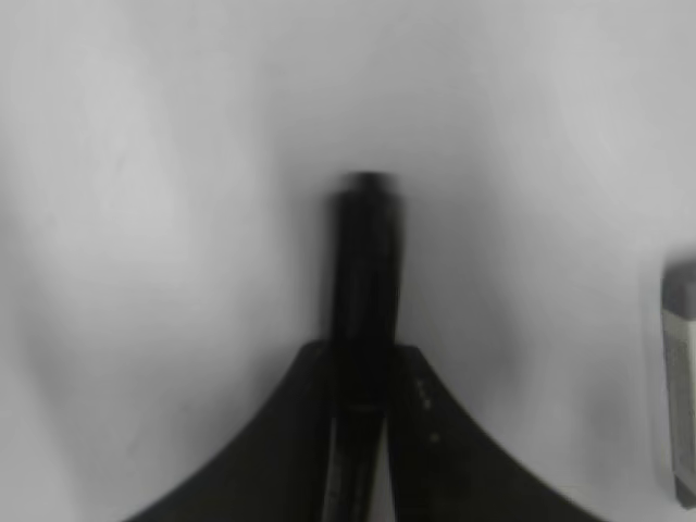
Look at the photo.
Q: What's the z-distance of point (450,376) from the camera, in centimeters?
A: 12.2
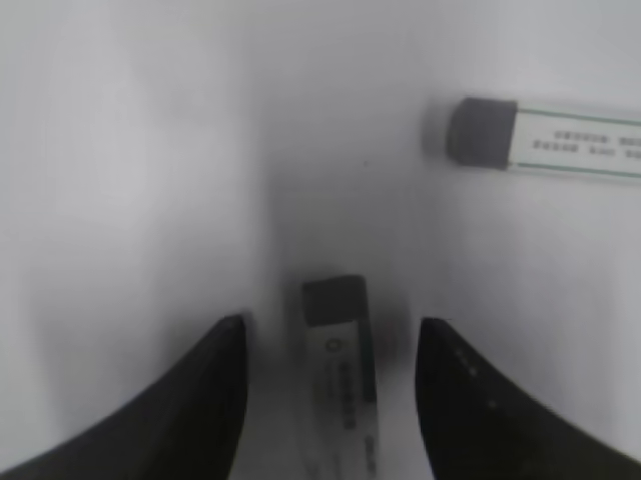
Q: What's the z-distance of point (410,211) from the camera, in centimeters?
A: 12.2
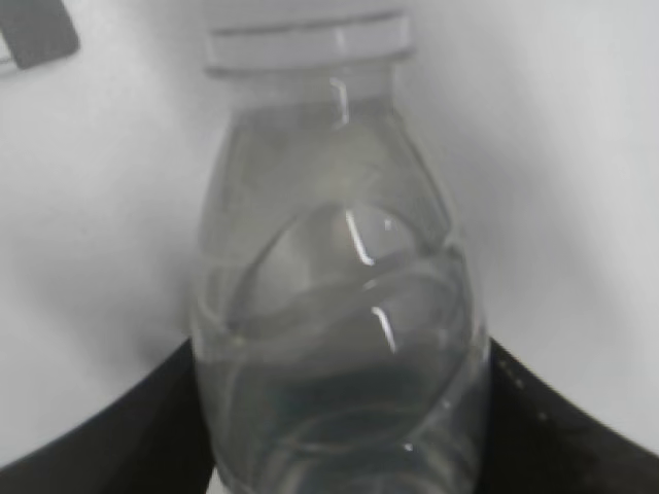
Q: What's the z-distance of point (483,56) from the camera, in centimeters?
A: 11.6
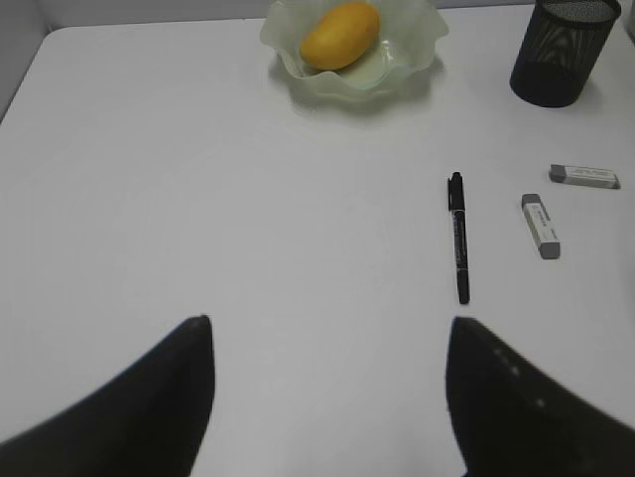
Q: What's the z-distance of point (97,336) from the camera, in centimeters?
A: 37.5
